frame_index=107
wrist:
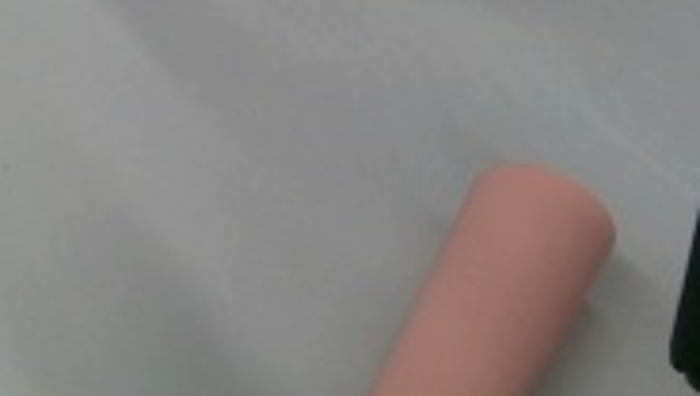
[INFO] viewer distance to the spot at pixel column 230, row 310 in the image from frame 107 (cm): 18.7
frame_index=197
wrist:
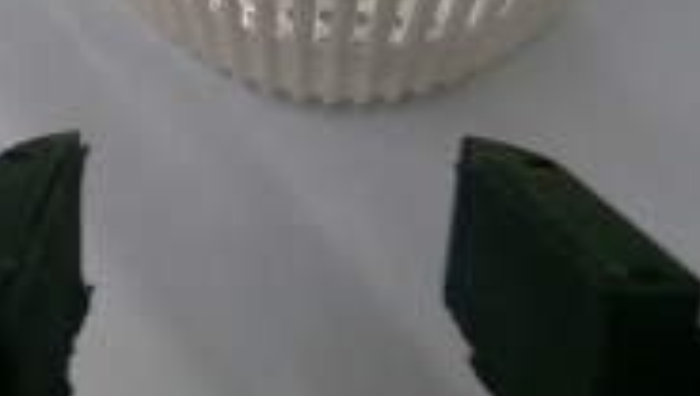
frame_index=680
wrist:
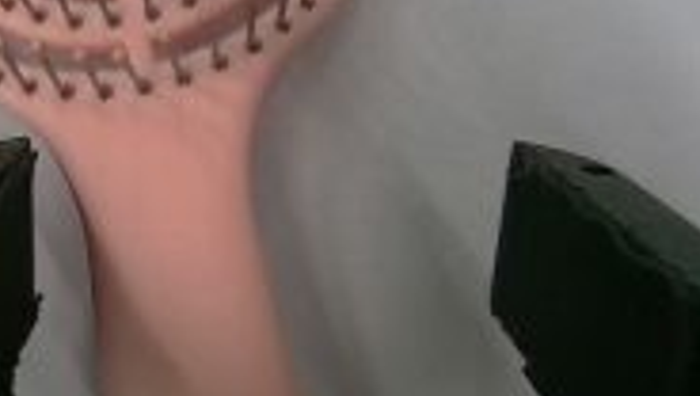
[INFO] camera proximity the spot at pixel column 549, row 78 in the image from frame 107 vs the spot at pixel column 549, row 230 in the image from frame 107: spot at pixel column 549, row 230 in the image from frame 107
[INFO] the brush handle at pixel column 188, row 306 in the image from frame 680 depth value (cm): 8.3
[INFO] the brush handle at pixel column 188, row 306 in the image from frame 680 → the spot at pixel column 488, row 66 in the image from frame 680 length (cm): 6.3
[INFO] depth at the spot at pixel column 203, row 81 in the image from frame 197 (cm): 20.6
